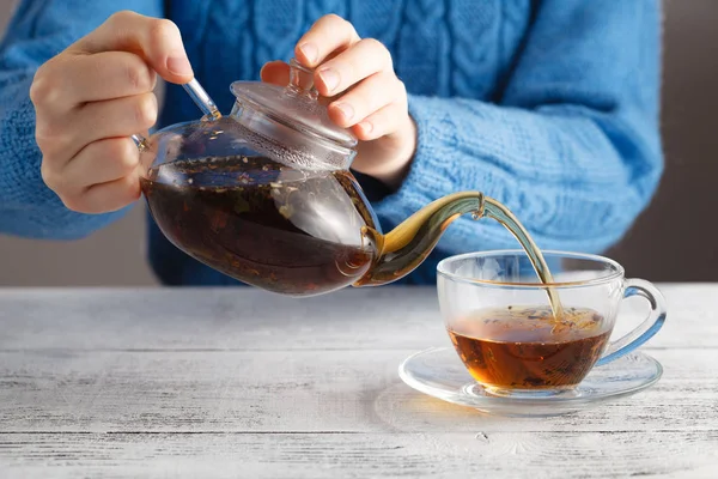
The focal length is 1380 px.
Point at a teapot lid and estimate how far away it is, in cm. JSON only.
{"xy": [294, 105], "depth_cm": 71.4}
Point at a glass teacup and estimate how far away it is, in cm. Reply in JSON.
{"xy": [529, 322], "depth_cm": 75.0}
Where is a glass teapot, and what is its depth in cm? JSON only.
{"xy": [279, 194], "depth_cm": 71.1}
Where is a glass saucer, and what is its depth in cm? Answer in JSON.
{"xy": [470, 393], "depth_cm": 75.2}
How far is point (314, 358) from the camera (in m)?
0.846
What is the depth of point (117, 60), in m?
0.733
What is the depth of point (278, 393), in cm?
78.0
